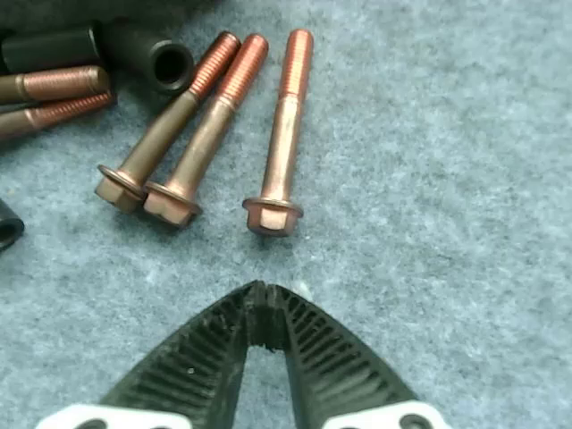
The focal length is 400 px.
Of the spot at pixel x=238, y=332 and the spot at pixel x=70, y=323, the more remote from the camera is the spot at pixel x=70, y=323.
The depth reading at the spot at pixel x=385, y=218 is 13.7 cm.
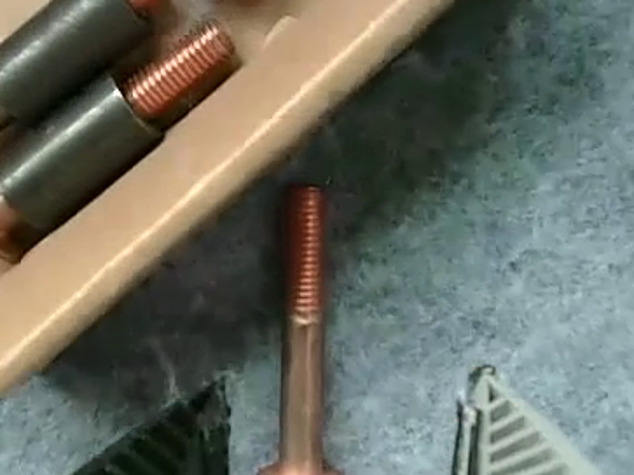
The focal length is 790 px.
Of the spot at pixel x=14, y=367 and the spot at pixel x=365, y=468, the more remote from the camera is the spot at pixel x=365, y=468.
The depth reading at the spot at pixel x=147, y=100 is 16.3 cm.
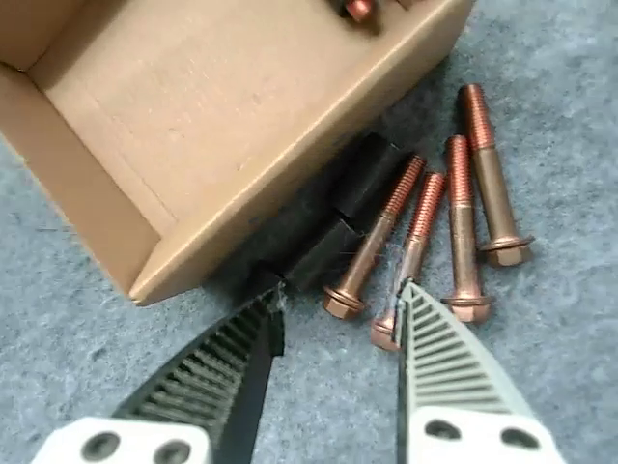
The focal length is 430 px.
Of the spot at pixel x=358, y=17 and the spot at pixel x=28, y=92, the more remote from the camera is the spot at pixel x=28, y=92.
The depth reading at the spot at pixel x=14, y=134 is 17.5 cm.
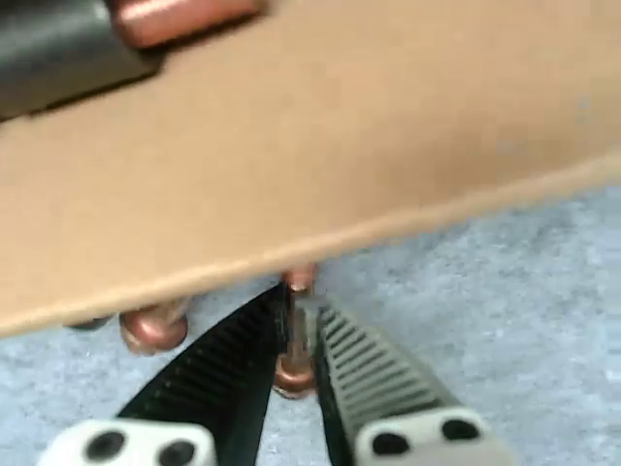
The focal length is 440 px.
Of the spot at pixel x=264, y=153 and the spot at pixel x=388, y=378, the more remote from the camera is the spot at pixel x=388, y=378.
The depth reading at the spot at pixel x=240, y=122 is 6.6 cm.
